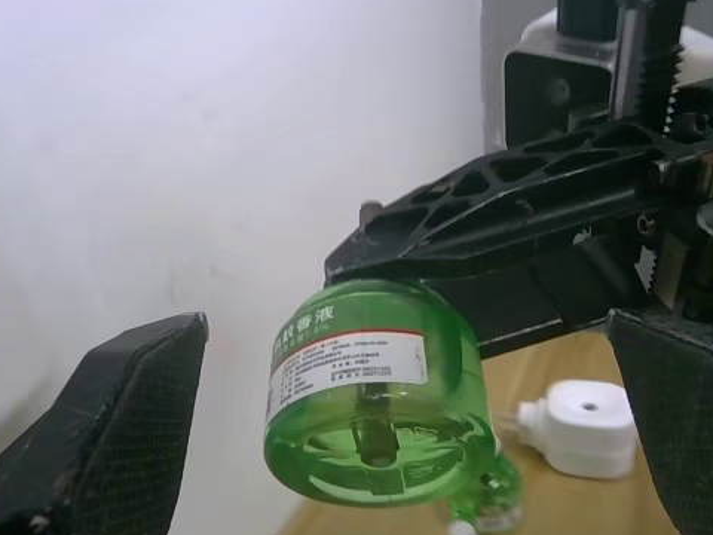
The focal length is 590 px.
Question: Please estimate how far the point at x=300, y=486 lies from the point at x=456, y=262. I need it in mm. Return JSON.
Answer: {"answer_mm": 53}

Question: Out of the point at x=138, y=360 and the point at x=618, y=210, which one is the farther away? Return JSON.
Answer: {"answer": "point at x=618, y=210"}

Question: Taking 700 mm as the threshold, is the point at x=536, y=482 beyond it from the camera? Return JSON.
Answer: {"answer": false}

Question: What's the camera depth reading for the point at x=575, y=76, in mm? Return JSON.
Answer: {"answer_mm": 146}

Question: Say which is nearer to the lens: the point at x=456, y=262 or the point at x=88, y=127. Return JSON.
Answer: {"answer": "point at x=456, y=262"}

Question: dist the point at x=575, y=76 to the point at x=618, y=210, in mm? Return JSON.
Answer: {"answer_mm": 48}

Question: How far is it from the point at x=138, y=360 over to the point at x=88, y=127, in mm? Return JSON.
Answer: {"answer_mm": 261}

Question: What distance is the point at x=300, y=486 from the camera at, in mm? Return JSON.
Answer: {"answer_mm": 113}

